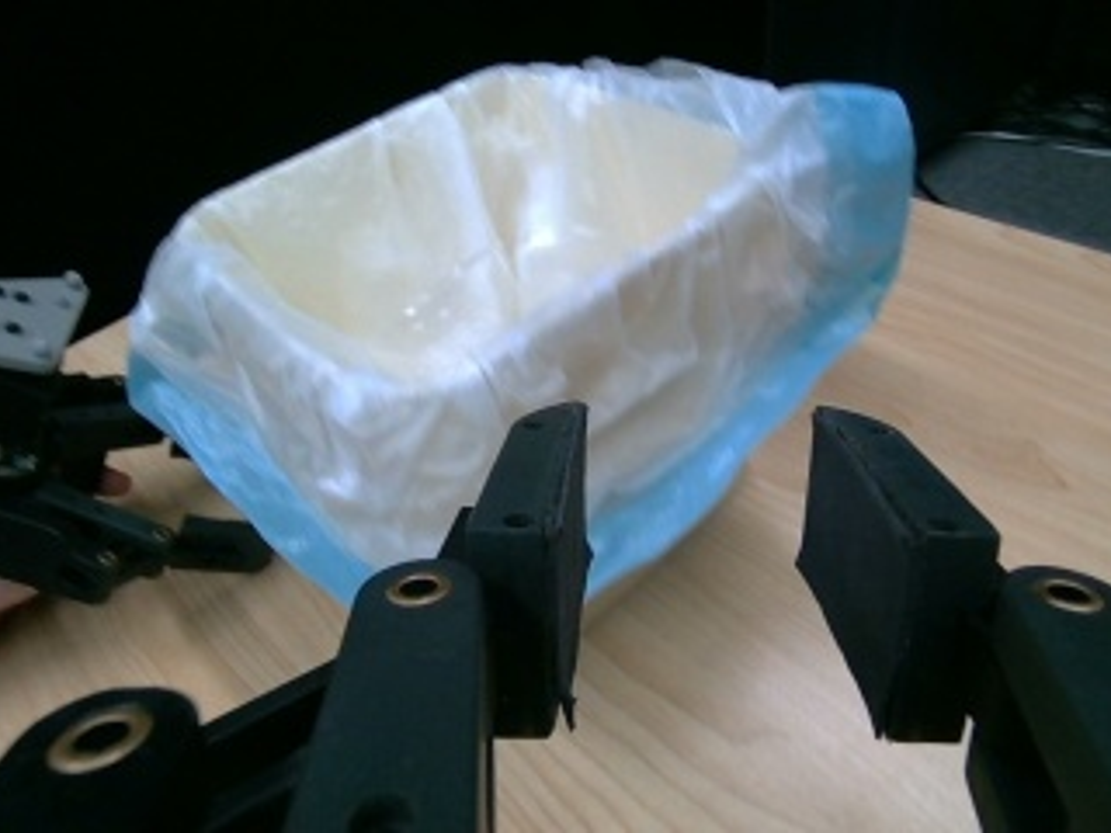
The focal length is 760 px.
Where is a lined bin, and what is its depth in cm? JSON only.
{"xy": [494, 293], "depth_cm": 33.4}
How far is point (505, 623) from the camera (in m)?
0.075
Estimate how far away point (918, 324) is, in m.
0.393
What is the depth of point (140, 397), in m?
0.256
